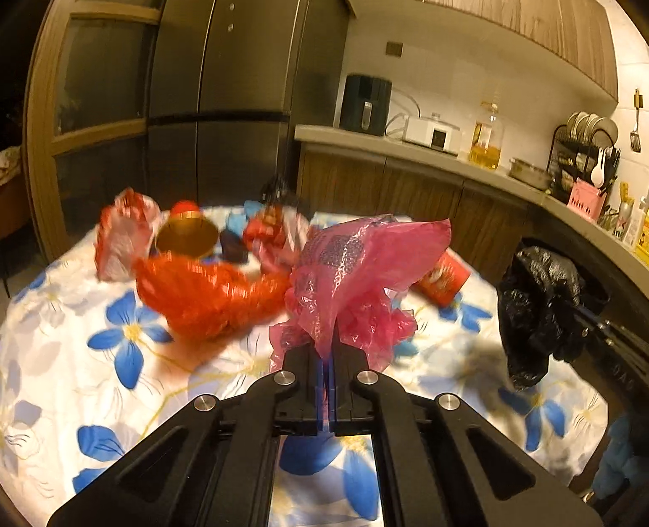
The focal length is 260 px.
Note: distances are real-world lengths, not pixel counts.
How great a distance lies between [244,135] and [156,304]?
820mm

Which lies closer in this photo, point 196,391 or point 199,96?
point 196,391

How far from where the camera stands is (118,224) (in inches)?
8.13

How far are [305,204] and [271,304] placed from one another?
215 mm

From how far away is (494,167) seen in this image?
0.994 meters

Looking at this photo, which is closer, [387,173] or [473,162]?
[387,173]

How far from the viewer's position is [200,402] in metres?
0.064

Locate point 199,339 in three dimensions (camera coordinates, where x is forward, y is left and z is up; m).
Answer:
(0.192, 0.104, -0.063)

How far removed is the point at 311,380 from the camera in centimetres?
8.2

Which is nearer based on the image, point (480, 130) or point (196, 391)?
point (196, 391)

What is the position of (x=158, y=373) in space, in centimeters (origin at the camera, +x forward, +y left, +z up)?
(15.0, 12.3, -8.1)

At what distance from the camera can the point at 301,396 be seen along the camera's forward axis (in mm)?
75

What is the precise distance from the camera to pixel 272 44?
603 millimetres

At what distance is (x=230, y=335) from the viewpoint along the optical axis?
207mm

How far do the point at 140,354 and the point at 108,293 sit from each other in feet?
0.336

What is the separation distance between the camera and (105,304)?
0.622ft

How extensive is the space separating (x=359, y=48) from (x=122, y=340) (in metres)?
1.574

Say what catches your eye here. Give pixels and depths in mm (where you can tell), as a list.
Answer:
- gold bowl [185, 238]: 291 mm
- crumpled pink plastic bag [360, 267]: 109 mm
- orange wrapper [208, 292]: 164 mm
- flower-print tablecloth [96, 368]
- red packet [444, 278]: 263 mm
